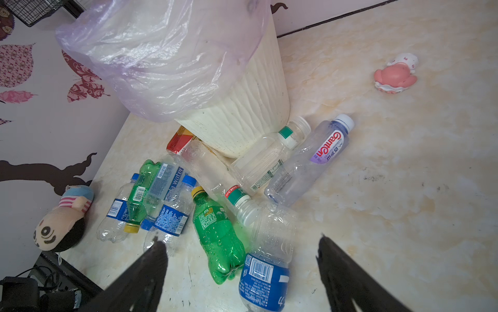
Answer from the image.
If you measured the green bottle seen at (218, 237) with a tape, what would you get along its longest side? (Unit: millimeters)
Approximately 148 millimeters.
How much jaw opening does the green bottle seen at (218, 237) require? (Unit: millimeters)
Approximately 59 millimeters.
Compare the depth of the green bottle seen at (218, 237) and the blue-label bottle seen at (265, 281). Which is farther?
The green bottle.
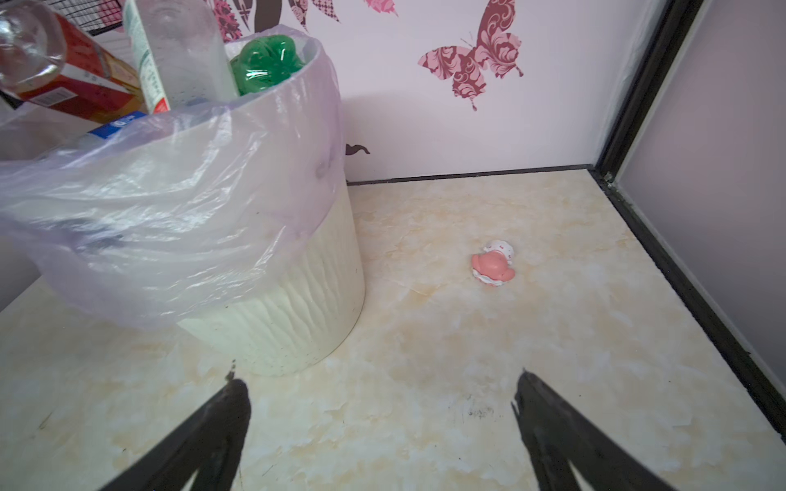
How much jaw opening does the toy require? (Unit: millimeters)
Approximately 57 millimeters.
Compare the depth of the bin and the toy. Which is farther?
The toy.
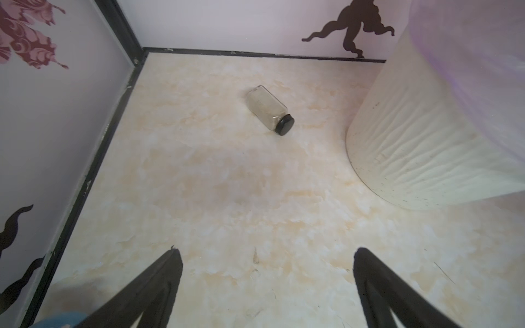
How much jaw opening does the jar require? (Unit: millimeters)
Approximately 52 millimeters.
